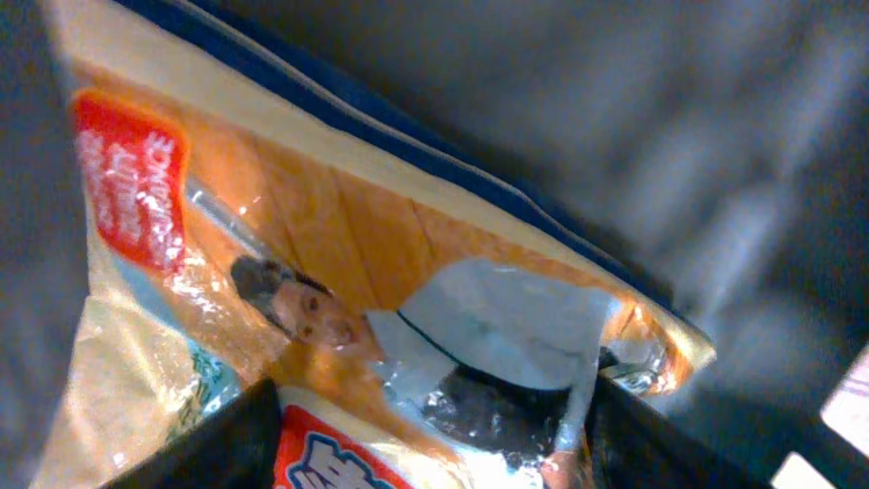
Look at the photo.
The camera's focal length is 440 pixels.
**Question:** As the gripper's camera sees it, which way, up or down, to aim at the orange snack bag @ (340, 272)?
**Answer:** Up from the camera's view.

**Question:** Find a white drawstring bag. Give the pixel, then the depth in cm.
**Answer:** I don't see a white drawstring bag.

